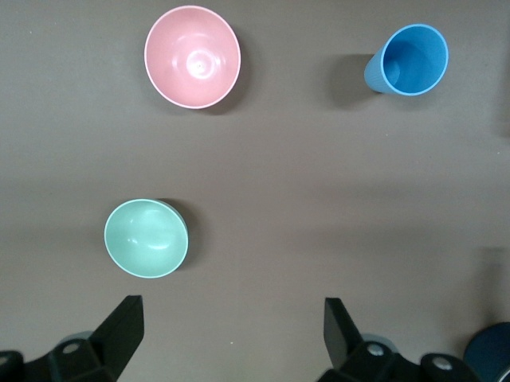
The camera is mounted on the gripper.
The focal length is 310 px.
Query: Is the green bowl @ (146,232) left or right of the robot hand?
Result: Left
Query: how much further does the gripper need to advance to be level with the green bowl @ (146,232)
Result: Approximately 37.4 centimeters
